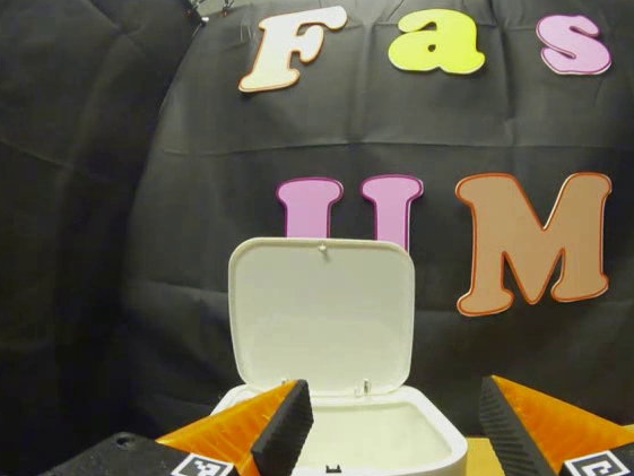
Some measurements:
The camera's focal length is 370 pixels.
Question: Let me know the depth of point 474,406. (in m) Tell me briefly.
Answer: Somewhere near 0.626 meters.

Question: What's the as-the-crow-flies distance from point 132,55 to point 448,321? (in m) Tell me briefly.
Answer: My estimate is 0.982 meters.

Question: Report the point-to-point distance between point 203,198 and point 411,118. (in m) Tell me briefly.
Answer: About 0.520 meters.

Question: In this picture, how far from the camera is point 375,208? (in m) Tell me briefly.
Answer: Depth: 0.705 meters.

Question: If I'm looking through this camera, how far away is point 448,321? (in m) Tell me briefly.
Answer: About 0.652 meters from the camera.

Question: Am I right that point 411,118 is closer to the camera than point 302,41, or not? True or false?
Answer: True.

